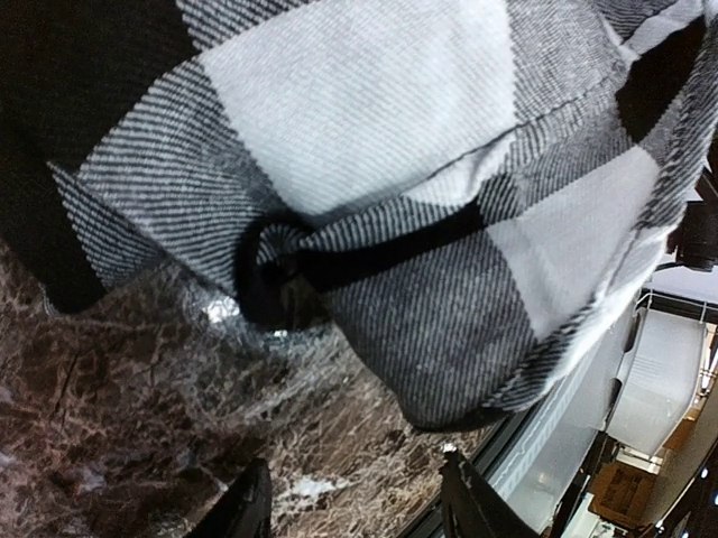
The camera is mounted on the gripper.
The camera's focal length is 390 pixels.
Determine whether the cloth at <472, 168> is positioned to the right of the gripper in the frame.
Yes.
